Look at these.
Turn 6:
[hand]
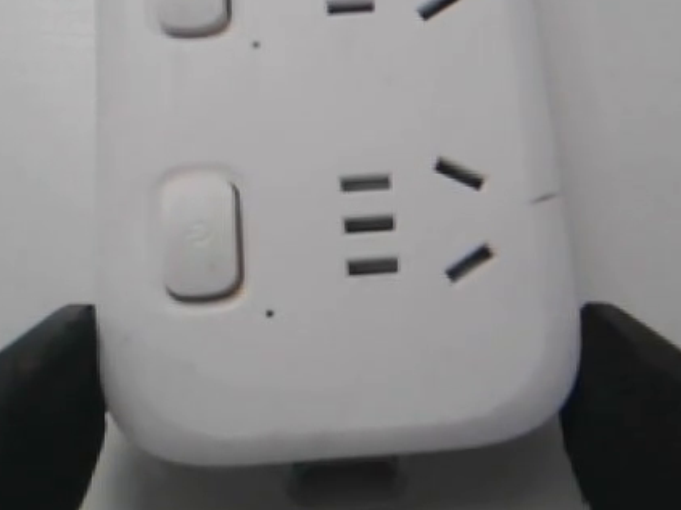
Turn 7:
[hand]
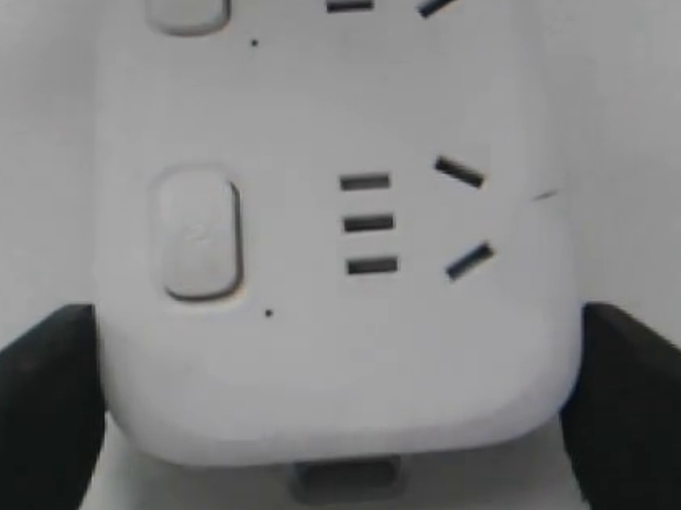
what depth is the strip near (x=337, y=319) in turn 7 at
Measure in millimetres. Roughly 111 millimetres.
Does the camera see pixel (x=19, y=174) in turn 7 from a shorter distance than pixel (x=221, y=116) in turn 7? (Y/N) N.
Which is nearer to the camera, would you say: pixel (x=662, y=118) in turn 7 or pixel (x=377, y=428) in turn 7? Pixel (x=377, y=428) in turn 7.
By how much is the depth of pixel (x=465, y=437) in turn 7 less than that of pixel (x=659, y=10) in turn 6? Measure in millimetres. 44 millimetres.
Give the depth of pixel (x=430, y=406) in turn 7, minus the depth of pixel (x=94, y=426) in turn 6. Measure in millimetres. 26 millimetres.
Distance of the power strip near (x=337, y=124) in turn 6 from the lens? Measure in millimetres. Roughly 117 millimetres.
